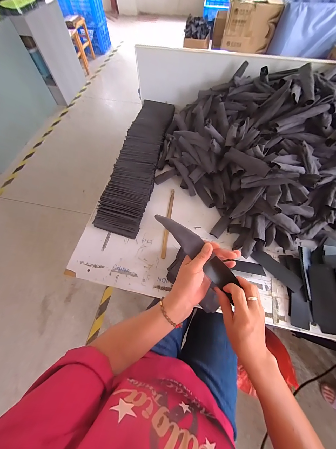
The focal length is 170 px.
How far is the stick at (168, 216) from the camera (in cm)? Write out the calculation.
Opposite edges: (172, 189), (162, 259)
Actual size: about 24.8 cm
Apparent size = sqrt((172 - 162)^2 + (259 - 189)^2) = 71 px
Depth = focal length * actual size / apparent size = 170 * 24.8 / 71 = 59.4 cm
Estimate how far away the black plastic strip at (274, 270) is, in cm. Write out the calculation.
Opposite edges: (254, 251), (301, 288)
Actual size: about 18.2 cm
Apparent size = sqrt((301 - 254)^2 + (288 - 251)^2) = 60 px
Depth = focal length * actual size / apparent size = 170 * 18.2 / 60 = 51.6 cm
